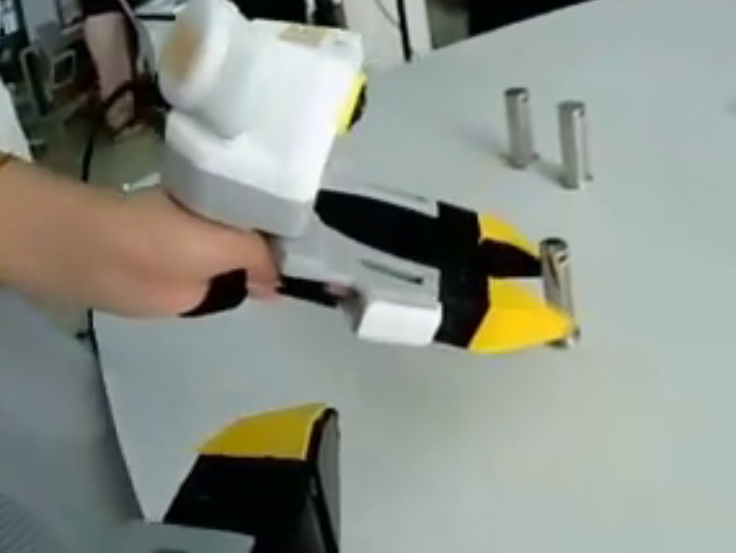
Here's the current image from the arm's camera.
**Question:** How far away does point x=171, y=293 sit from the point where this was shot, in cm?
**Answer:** about 21.9 centimeters

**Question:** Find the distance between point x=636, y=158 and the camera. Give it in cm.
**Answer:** about 38.9 centimeters

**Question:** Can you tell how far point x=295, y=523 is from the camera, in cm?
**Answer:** about 8.6 centimeters

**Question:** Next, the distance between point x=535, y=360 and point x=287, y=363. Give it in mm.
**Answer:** about 142 millimeters

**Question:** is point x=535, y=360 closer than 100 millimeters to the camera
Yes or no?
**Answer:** no

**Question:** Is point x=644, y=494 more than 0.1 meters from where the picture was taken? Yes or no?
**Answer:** yes

